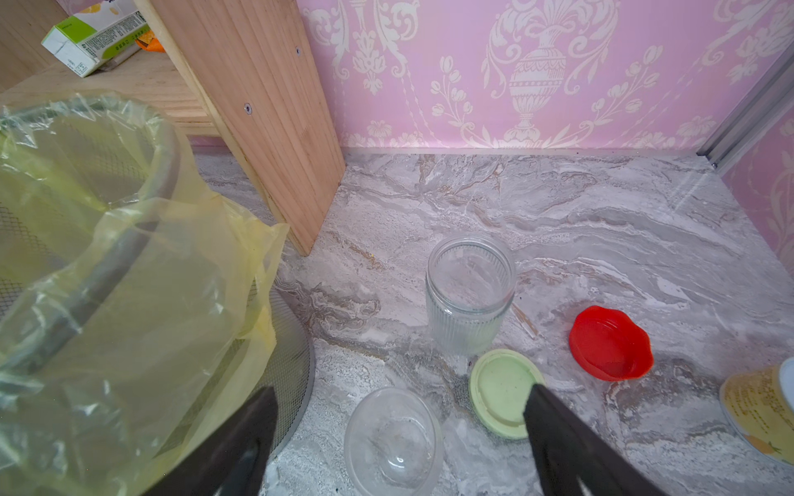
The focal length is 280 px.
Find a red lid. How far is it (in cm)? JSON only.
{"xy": [608, 342], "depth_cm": 31.4}
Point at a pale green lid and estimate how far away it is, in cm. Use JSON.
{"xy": [505, 376], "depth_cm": 30.7}
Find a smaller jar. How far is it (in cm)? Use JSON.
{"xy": [469, 277], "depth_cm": 24.2}
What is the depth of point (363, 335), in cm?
35.6
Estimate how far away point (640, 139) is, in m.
0.50
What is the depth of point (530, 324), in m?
0.34
